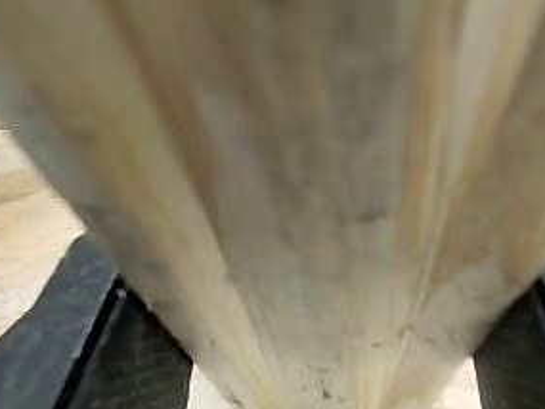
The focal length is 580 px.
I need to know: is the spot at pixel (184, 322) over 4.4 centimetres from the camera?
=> yes
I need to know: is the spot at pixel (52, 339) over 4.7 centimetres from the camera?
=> yes
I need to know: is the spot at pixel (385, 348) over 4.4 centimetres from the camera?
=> yes
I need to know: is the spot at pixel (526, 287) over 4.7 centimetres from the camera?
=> yes
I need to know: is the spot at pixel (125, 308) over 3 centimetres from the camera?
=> yes
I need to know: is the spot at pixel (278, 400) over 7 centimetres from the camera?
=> yes
